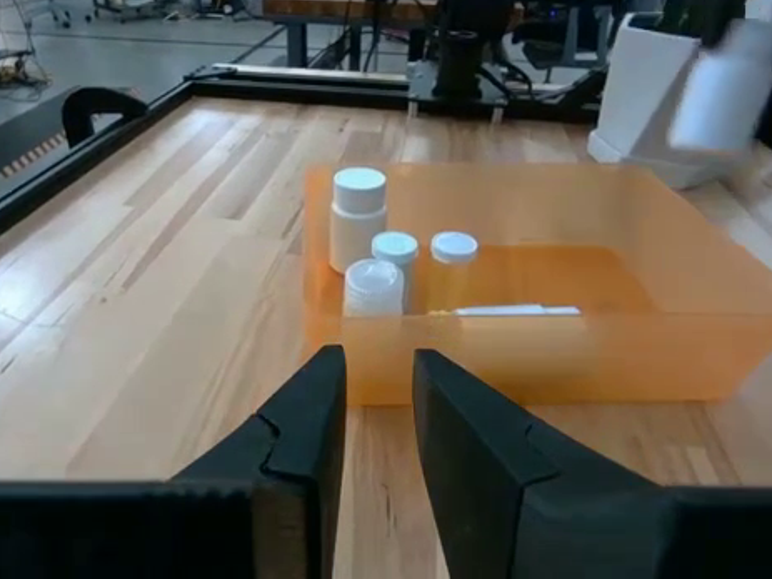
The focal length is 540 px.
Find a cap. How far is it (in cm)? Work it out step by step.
Pixel: (456, 246)
Edges: (432, 247), (477, 247)
Span in pixels = 477 - 432 = 45 px
Physical span: about 2.6 cm
Distance = focal length * physical span / span in pixels = 540 * 2.6 / 45 = 31.2 cm
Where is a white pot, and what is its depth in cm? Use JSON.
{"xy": [652, 55], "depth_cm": 48.5}
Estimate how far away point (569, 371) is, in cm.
28.0
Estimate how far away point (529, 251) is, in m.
0.430
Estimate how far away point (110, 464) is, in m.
0.262
